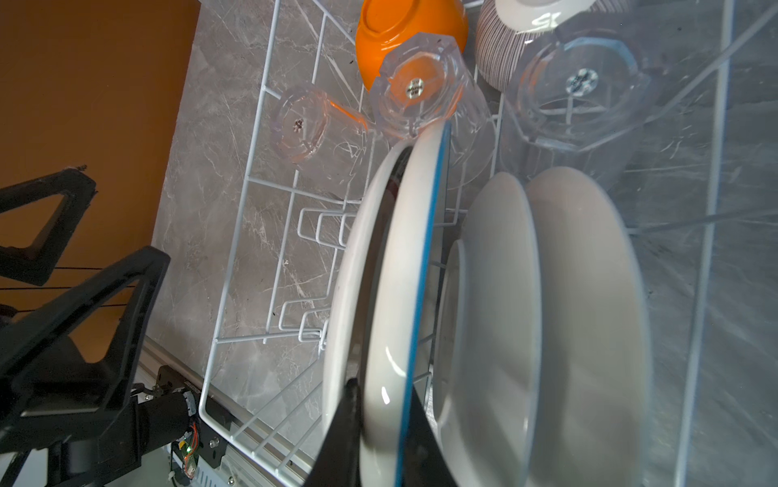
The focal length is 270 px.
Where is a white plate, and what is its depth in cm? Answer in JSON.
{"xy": [419, 205], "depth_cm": 8.7}
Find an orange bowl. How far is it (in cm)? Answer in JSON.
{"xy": [390, 19], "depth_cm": 23.8}
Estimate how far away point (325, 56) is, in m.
0.385
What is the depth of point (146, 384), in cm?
50.7
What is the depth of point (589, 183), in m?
0.093
